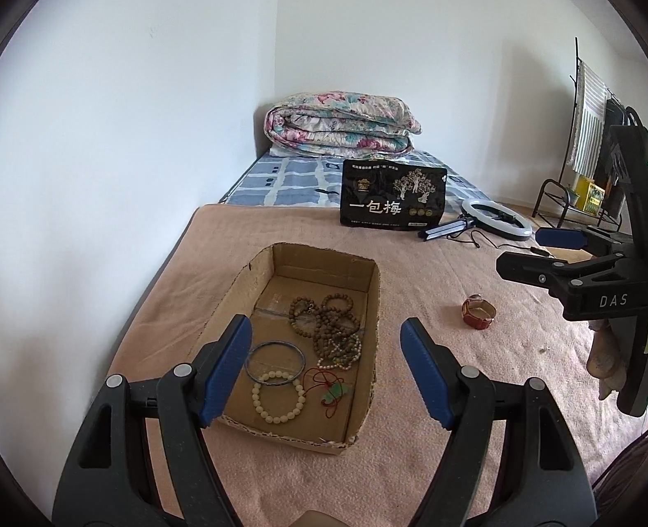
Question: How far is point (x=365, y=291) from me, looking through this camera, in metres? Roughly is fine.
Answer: About 0.38 metres.

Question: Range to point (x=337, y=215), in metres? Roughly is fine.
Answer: About 0.59 metres.

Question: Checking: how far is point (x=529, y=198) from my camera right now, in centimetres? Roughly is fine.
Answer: About 171 centimetres.

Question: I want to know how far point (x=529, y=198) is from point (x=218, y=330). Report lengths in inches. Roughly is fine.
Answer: About 101 inches.

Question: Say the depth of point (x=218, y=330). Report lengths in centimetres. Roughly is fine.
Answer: About 26 centimetres.

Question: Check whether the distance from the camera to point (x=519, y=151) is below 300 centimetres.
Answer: Yes.

